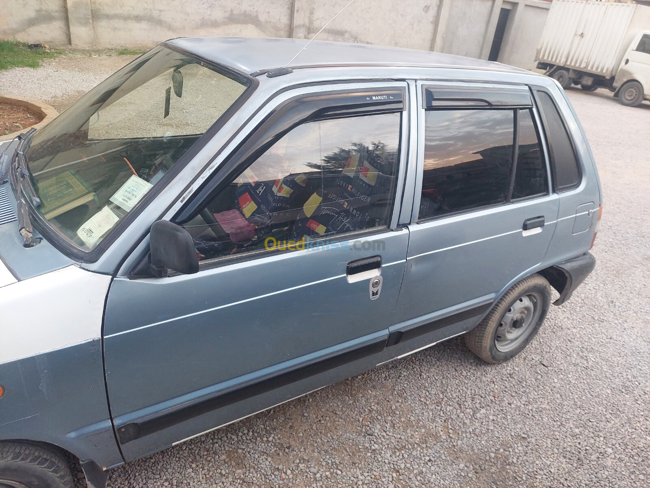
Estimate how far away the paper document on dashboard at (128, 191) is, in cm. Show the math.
Edge pixels: (143, 179), (118, 206)
True size ≈ 13.8 cm
Size in pixels = √((143 - 118)² + (206 - 179)²) = 37 px
Focal length ≈ 470 px
Distance from the camera = focal length × true size / size in pixels = 470 × 13.8 / 37 = 175.3 cm
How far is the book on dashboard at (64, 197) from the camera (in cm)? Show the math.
Edge pixels: (40, 209), (95, 193)
True size ≈ 23.6 cm
Size in pixels = √((95 - 40)² + (209 - 193)²) = 57 px
Distance from the camera = focal length × true size / size in pixels = 470 × 23.6 / 57 = 194.6 cm
